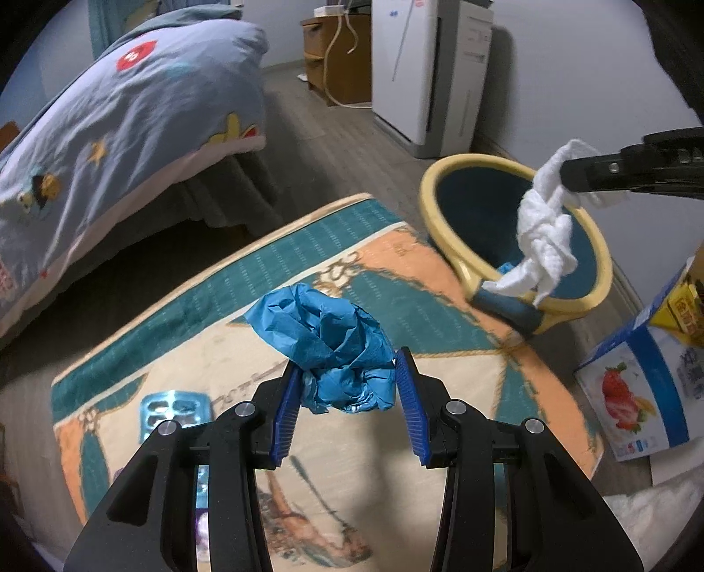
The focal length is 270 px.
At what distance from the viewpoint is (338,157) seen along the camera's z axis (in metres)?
0.794

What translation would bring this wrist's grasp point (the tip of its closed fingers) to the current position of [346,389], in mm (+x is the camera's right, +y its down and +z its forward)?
(-3, 8, -19)

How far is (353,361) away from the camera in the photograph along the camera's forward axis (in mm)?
111

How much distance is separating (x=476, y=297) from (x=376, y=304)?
85 mm

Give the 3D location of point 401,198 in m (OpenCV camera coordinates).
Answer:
(0.129, -0.241, 0.668)

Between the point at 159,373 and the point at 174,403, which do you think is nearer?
the point at 174,403

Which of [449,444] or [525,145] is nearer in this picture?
[449,444]

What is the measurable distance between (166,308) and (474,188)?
1.370ft

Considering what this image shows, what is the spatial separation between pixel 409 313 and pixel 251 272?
15.2 centimetres

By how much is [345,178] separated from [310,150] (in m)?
0.230

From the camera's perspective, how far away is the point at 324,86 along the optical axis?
103.9 cm

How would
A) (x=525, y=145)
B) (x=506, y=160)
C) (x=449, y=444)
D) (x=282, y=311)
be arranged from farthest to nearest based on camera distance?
(x=525, y=145) > (x=506, y=160) > (x=282, y=311) > (x=449, y=444)

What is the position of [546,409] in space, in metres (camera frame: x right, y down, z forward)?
(0.160, 0.098, 0.166)

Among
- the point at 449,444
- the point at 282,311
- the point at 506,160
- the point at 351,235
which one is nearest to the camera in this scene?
the point at 449,444

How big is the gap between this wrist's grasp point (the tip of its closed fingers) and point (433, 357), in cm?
9.7

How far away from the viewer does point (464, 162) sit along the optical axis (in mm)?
312

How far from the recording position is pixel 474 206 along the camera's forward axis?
0.376 metres

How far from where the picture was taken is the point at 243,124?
11.00 inches

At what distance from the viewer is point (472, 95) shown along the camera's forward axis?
0.620 metres

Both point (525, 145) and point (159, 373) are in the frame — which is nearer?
point (159, 373)

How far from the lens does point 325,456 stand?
0.165 meters

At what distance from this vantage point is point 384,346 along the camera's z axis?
115 millimetres

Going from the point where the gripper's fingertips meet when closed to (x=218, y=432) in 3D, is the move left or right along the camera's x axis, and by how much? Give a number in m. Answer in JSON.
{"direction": "left", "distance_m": 0.038}

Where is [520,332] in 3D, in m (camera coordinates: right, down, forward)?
(0.147, 0.036, 0.203)

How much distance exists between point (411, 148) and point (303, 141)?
15.28 inches

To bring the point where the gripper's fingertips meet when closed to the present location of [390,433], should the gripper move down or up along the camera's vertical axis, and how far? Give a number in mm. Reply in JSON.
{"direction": "down", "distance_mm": 67}

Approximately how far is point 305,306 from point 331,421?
114mm
